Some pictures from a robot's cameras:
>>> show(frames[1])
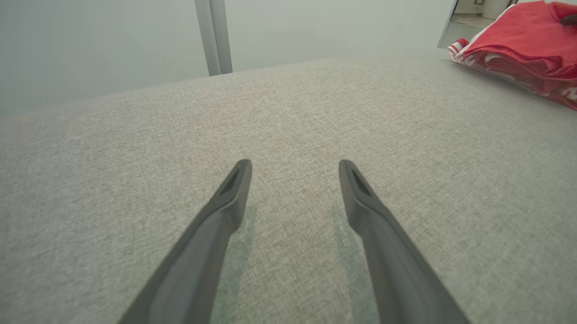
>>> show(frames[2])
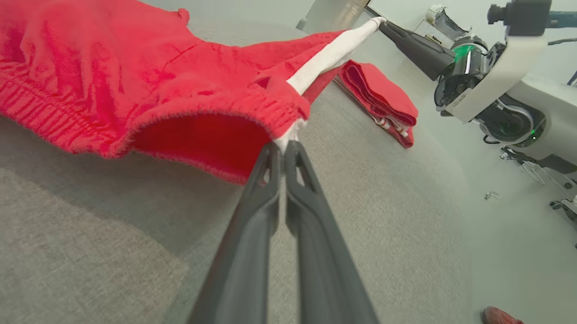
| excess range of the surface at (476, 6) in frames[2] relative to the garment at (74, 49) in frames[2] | 285.2 cm. |
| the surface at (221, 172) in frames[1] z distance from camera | 14.0 cm. |
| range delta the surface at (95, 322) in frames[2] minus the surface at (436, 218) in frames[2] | -23.7 cm. |
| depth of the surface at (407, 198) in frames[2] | 33.5 cm. |
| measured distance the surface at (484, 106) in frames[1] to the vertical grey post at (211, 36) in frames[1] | 55.9 cm. |
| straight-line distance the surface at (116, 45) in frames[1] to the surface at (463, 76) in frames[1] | 64.2 cm. |
